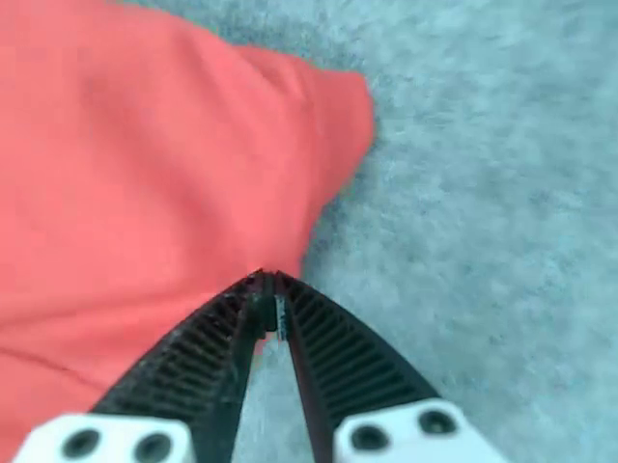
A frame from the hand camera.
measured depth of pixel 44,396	5.6 in
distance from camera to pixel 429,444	2.9 in
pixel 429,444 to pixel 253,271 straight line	3.0 in
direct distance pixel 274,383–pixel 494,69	5.1 in
